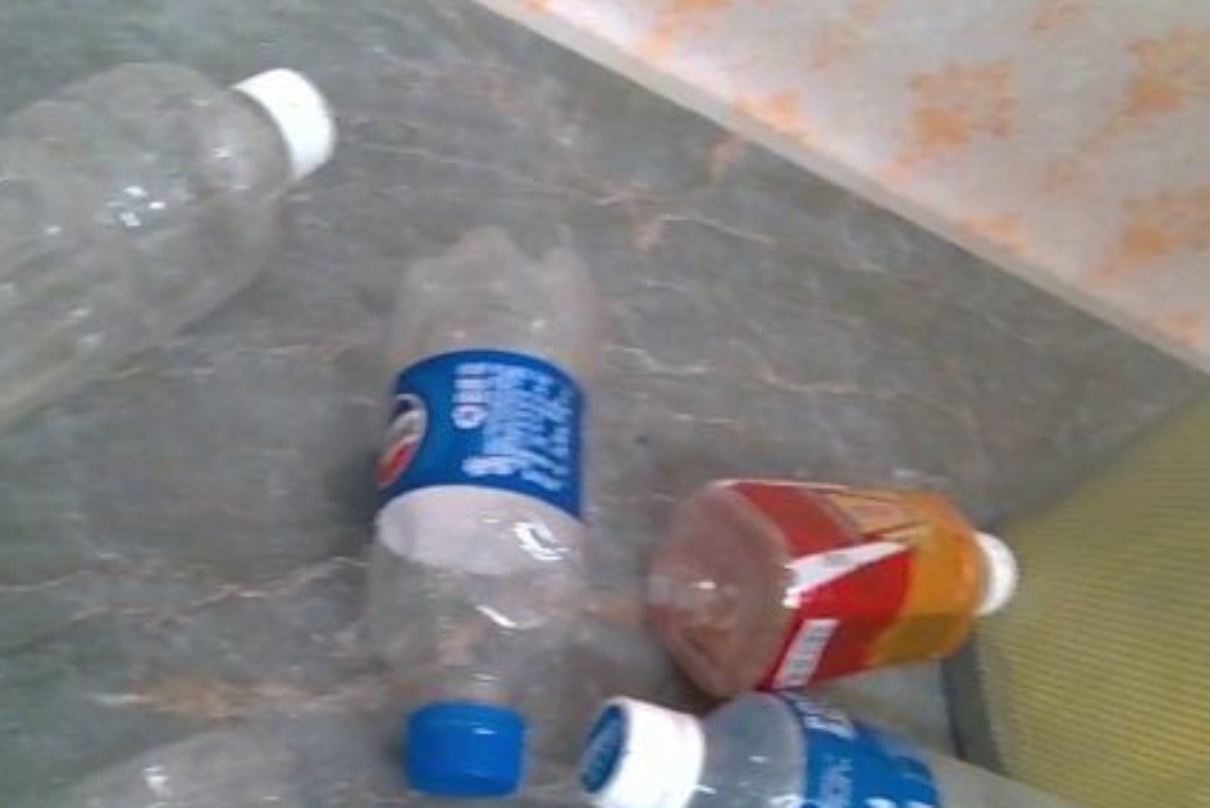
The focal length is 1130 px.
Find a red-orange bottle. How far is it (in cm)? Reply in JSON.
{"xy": [789, 586], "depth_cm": 31.0}
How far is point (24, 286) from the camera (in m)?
0.247
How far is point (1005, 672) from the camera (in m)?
0.392
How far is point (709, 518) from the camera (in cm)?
33.4
